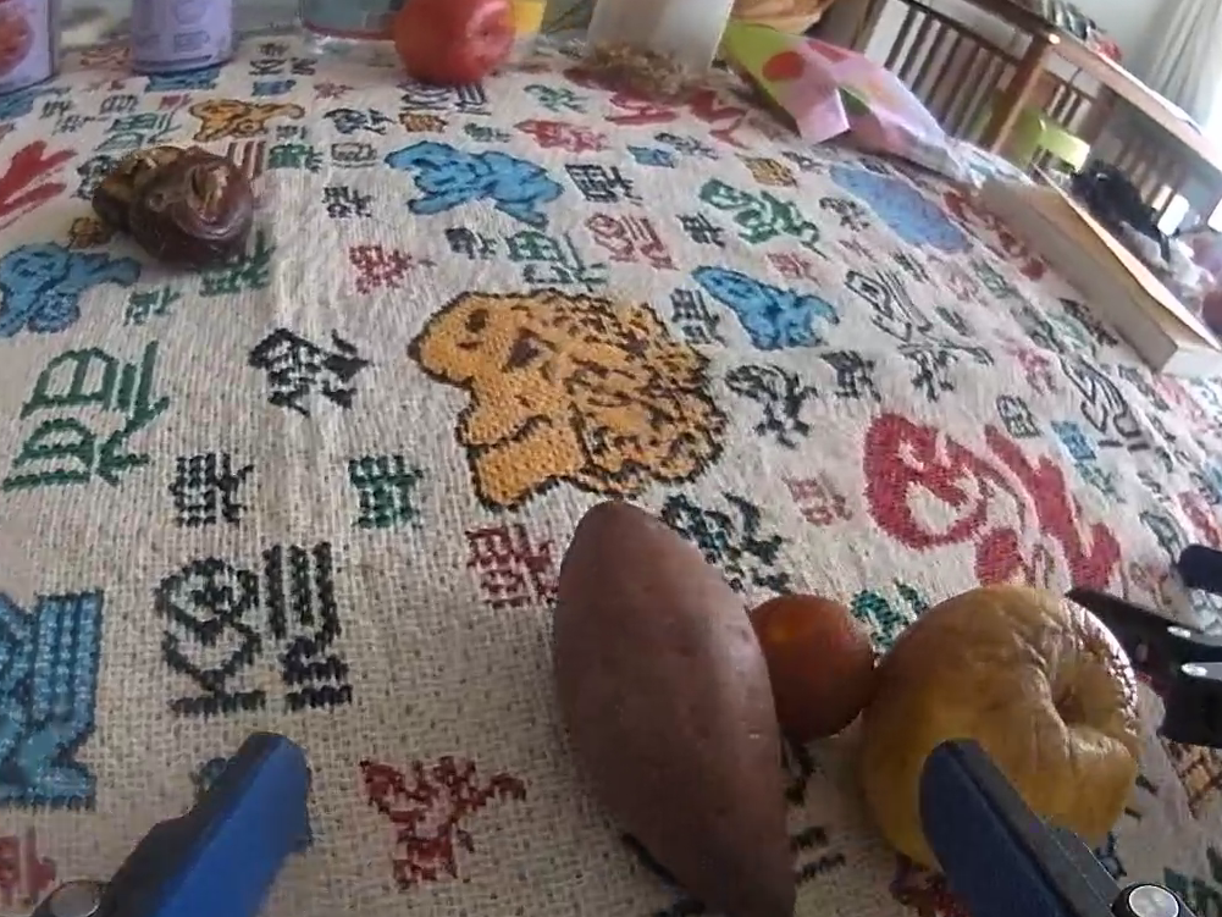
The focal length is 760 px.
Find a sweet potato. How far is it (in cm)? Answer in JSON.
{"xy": [672, 728], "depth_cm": 11.8}
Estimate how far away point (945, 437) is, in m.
0.25
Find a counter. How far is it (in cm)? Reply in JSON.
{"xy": [6, 478], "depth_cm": 14.3}
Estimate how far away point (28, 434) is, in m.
0.15
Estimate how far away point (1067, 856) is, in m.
0.07
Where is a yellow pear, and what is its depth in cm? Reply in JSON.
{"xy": [1012, 712], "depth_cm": 11.6}
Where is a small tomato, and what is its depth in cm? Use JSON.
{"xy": [809, 664], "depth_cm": 14.5}
